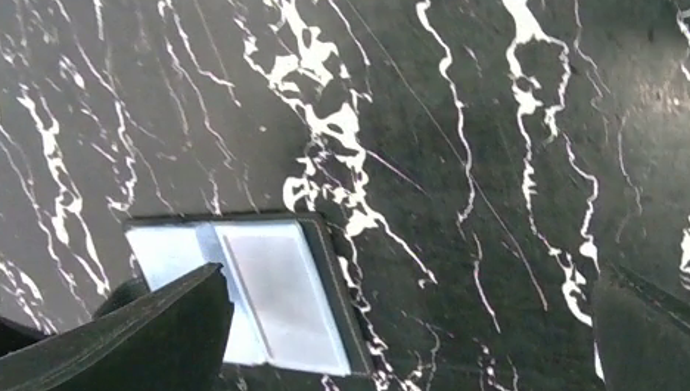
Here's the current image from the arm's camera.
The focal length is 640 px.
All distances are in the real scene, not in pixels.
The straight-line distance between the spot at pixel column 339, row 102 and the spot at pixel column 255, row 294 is 14 cm.
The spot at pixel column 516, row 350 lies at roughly 31 cm from the camera.
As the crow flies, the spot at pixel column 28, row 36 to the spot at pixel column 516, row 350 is 32 cm.
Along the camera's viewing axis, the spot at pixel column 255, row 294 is 37 cm out.
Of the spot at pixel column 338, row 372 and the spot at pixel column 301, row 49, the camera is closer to the spot at pixel column 301, row 49.
